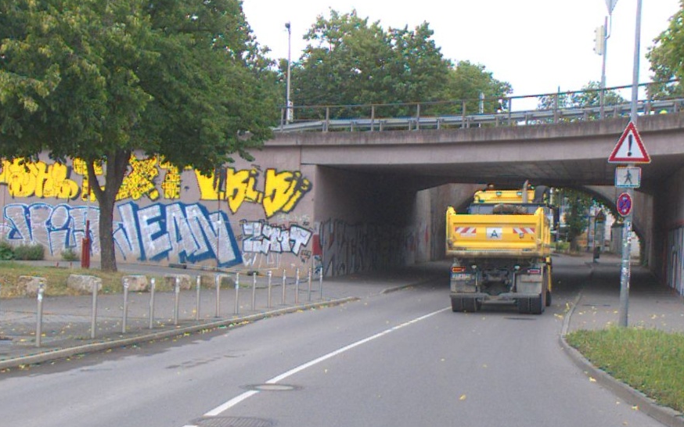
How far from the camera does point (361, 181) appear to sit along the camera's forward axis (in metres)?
60.2

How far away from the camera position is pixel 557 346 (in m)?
23.0

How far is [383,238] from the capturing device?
217 ft

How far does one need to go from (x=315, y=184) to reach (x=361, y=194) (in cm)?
980

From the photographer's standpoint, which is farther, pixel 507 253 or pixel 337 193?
pixel 337 193

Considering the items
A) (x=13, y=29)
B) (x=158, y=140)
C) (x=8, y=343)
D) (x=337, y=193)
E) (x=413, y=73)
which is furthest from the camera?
(x=413, y=73)

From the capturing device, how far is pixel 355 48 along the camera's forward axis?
7880 cm

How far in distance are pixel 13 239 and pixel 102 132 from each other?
23.7 meters

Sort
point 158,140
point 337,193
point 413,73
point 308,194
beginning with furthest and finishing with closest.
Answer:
point 413,73
point 337,193
point 308,194
point 158,140

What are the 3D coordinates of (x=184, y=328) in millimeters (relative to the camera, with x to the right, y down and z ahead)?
(-3037, 2101, 24283)

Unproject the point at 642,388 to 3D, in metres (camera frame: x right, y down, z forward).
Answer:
(3.40, 1.89, 14.29)

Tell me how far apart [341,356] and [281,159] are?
32.1 meters

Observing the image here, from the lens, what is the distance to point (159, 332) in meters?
23.1

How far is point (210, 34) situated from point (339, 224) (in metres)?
16.4

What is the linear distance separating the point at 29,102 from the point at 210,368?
42.5 ft

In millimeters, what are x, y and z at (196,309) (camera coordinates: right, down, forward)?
(-3573, 2231, 30852)

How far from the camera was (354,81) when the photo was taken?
7988 cm

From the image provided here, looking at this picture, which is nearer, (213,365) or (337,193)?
(213,365)

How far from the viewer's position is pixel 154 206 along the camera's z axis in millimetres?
53483

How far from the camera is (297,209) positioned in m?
50.9

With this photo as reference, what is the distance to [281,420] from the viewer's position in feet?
39.3

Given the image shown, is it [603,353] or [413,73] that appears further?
[413,73]

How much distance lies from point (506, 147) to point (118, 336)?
86.1 ft
